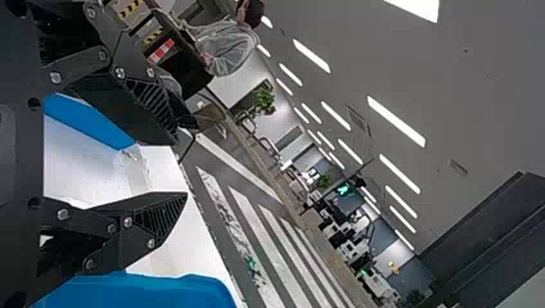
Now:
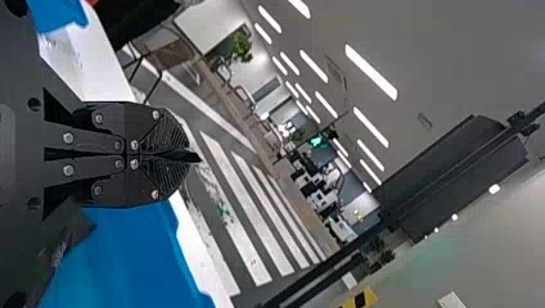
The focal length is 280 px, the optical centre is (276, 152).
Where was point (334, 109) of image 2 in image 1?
[359, 156]
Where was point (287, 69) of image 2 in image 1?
[309, 119]
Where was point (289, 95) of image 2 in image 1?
[312, 142]
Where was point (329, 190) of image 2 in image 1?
[359, 240]
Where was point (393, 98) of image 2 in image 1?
[422, 145]
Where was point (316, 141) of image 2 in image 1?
[343, 190]
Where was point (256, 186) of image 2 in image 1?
[285, 241]
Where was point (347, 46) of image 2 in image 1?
[369, 97]
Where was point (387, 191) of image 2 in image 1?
[435, 259]
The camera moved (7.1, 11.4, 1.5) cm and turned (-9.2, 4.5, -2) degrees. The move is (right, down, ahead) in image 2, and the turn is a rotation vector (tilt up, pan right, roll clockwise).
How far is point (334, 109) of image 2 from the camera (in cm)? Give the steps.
In image 1: (359, 156)
Lens distortion: small
Corrected for the turn = (359, 156) rotated by (9.2, -4.5, 2) degrees = (337, 114)
Disparity in y = 114 - 109 = 5 px, too small to triangulate
Depth ≈ 672.6 cm
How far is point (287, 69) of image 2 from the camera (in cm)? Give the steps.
In image 1: (309, 119)
Lens distortion: small
Corrected for the turn = (309, 119) rotated by (9.2, -4.5, 2) degrees = (289, 73)
Disparity in y = 73 - 69 = 4 px, too small to triangulate
Depth ≈ 644.5 cm
